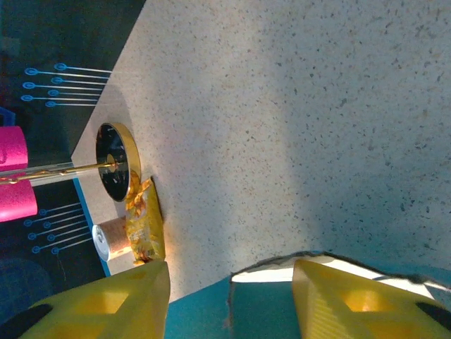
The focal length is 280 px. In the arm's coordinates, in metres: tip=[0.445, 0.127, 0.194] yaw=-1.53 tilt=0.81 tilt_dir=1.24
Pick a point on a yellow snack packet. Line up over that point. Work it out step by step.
Yellow snack packet: pixel (143, 215)
Where the gripper would land: (388, 183)
Error right in the picture ≈ -0.369 m
Error up in the picture ≈ -0.113 m
Picture right, in the arm's axes = (cos(yaw), sin(yaw)) = (cos(-1.53), sin(-1.53)) = (0.041, -0.999)
Picture up, in the arm's axes = (-sin(yaw), cos(yaw)) = (0.999, 0.041)
Move = error right * picture right + error up * picture up = -0.369 * (0.041, -0.999) + (-0.113) * (0.999, 0.041) = (-0.128, 0.364) m
New position = tip + move = (0.445, 0.127) + (-0.128, 0.364) = (0.317, 0.491) m
Length of the move = sqrt((-0.128)^2 + 0.364^2) = 0.386 m
Lined up before moving (within 0.02 m)? 0.386 >= 0.02, so no
